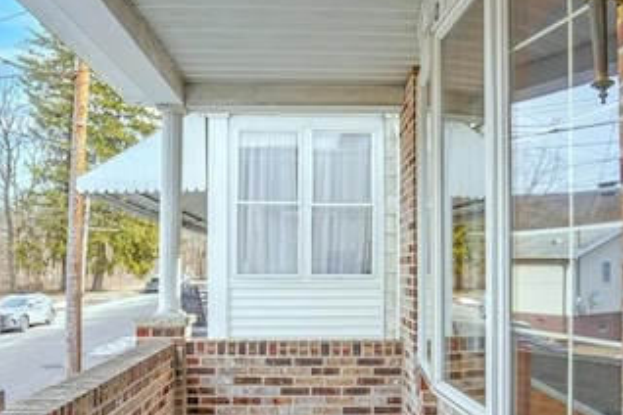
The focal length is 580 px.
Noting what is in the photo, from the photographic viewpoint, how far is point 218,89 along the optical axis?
182 inches

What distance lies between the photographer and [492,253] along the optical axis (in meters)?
2.15

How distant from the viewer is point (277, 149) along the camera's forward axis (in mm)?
5382

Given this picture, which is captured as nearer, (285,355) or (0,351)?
(285,355)

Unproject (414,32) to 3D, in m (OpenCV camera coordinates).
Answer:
(0.64, -1.06, 3.60)

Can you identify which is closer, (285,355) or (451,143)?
(451,143)

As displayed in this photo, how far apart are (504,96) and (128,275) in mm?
21103

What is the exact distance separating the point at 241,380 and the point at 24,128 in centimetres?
1482

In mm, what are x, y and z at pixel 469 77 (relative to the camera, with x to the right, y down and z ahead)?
(712, -577, 2600)

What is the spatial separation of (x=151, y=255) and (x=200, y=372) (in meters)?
16.0

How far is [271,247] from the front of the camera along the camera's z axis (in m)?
5.36

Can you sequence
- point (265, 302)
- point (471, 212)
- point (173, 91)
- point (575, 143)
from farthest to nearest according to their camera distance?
point (265, 302)
point (173, 91)
point (471, 212)
point (575, 143)

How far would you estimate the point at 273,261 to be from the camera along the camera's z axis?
5344 mm

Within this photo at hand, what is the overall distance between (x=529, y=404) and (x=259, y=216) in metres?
3.70

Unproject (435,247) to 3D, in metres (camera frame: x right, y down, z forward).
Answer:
(0.66, 0.21, 2.99)

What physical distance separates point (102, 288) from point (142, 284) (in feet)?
4.74

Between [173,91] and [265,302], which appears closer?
[173,91]

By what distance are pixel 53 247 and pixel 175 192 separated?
15325 millimetres

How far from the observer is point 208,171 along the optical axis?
18.1ft

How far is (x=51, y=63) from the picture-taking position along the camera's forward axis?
17.0 metres

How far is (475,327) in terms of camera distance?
246 centimetres

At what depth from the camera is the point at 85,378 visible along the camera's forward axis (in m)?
2.99

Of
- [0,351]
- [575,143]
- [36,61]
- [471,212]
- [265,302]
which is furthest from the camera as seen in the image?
[36,61]
